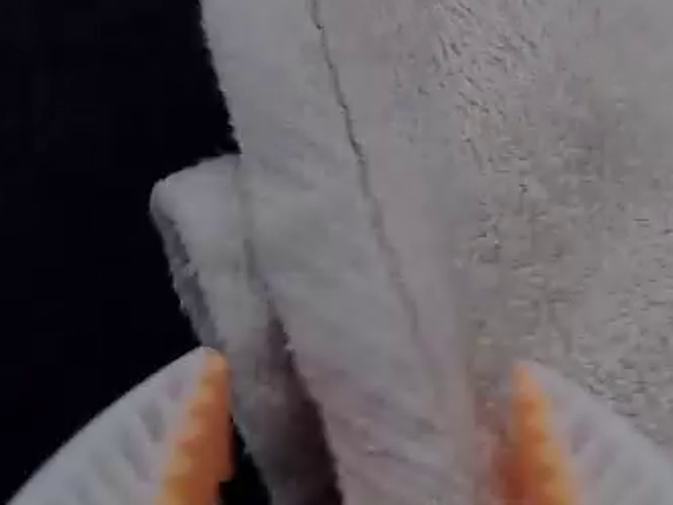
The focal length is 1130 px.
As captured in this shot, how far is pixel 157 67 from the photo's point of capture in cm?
16.8

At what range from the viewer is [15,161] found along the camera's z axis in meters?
0.16

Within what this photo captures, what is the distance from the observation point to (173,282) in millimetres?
159

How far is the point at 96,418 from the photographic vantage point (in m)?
0.15

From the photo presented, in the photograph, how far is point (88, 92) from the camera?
0.17m

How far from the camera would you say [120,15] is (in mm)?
171

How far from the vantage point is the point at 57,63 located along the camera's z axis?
16.7cm
